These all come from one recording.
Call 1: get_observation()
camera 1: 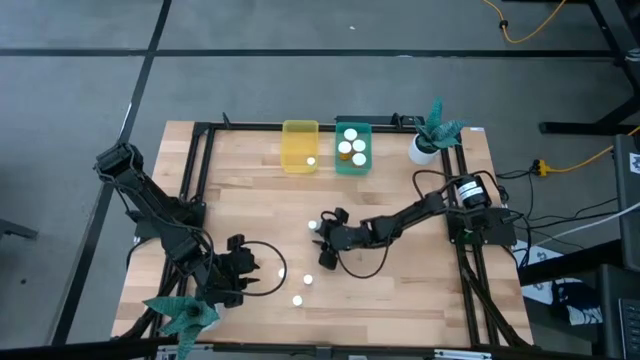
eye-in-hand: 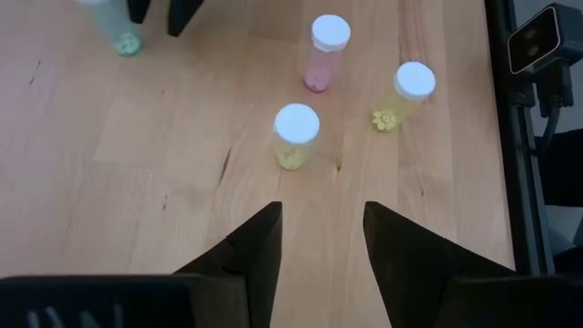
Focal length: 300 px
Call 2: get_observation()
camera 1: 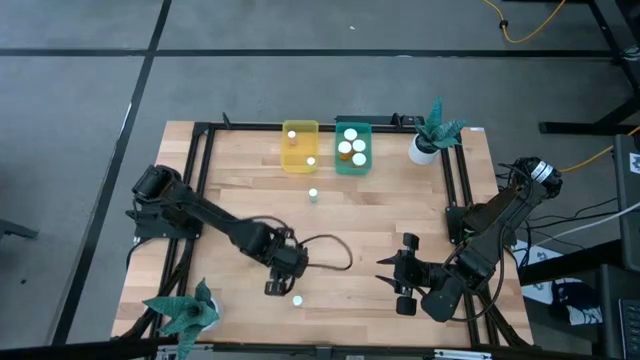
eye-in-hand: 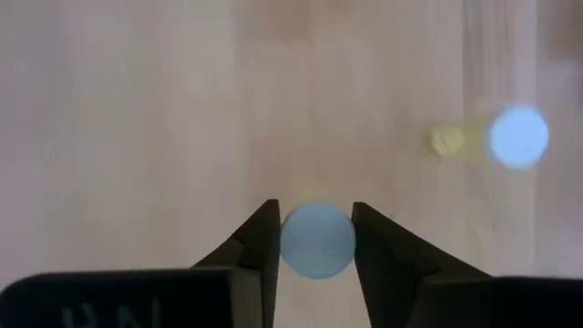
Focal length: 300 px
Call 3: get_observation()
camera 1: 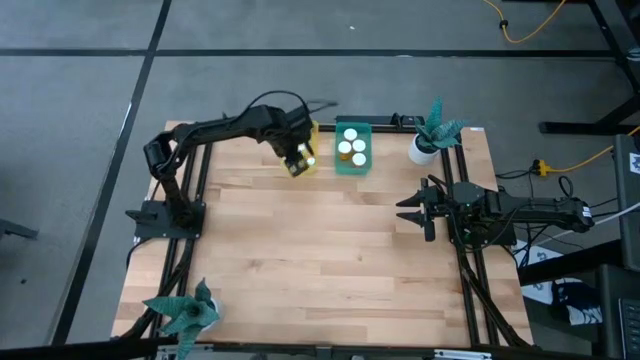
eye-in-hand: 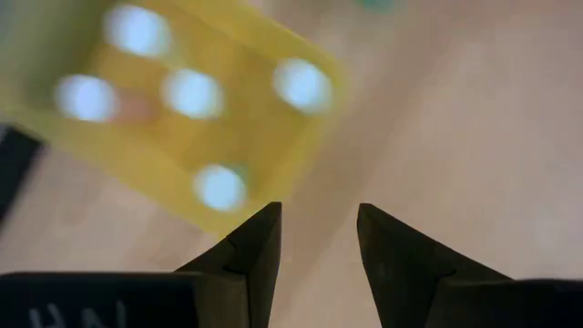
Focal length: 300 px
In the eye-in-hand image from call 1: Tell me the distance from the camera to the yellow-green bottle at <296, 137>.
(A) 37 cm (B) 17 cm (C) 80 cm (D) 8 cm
(B) 17 cm
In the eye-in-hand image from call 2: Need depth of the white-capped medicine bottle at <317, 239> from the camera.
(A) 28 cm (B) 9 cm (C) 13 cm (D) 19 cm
(B) 9 cm
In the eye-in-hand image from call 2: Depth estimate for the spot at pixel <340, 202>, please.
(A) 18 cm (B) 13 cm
(A) 18 cm
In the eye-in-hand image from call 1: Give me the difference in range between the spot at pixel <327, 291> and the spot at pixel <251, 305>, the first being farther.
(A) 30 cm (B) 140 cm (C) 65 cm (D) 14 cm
(D) 14 cm
